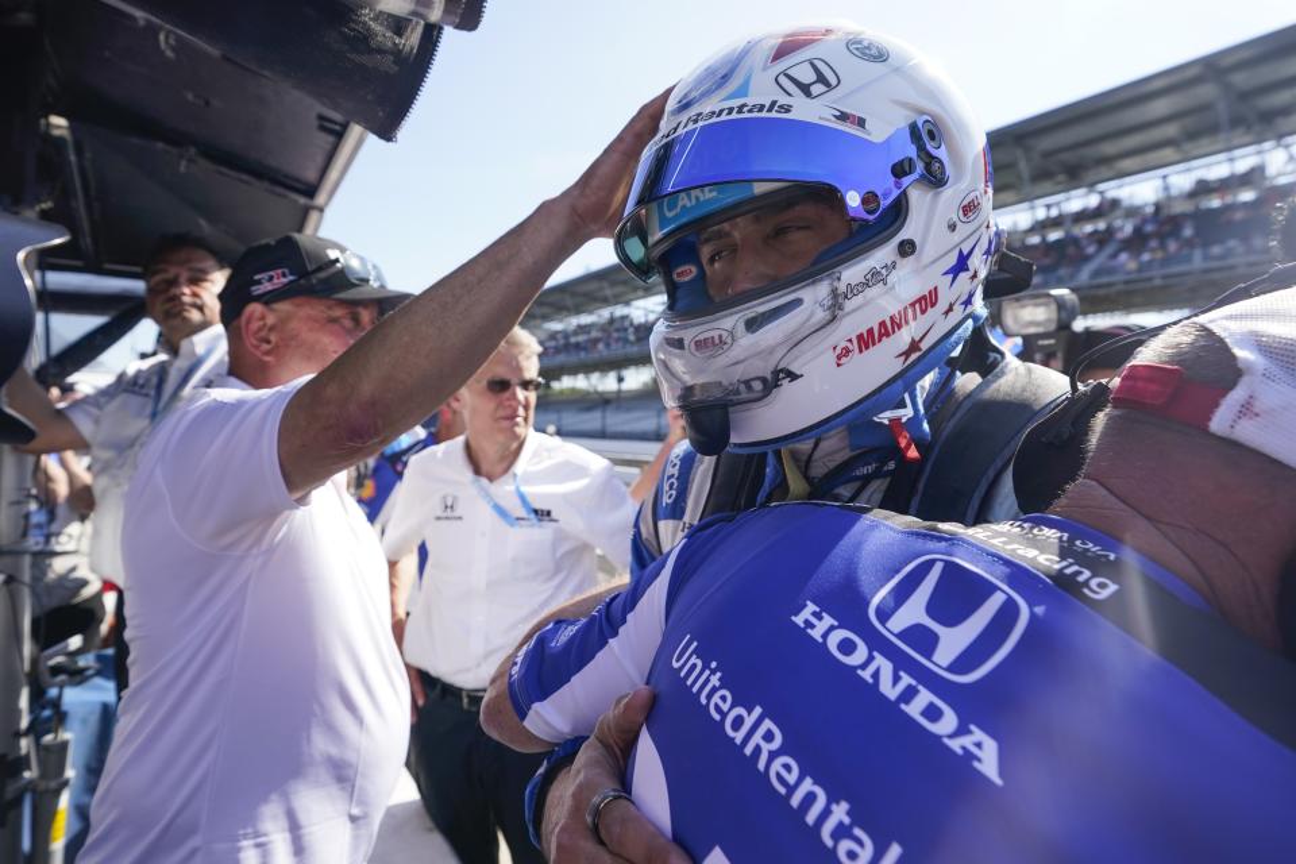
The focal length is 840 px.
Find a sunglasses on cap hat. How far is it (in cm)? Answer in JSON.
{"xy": [328, 278], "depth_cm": 95.3}
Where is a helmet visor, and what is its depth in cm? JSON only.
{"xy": [767, 164], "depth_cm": 59.9}
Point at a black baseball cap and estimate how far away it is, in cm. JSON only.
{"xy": [304, 276], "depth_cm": 93.7}
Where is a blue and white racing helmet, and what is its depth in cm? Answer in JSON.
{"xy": [810, 235], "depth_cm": 65.1}
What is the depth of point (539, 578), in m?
1.376
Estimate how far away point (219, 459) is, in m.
0.713
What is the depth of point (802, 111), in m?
0.619
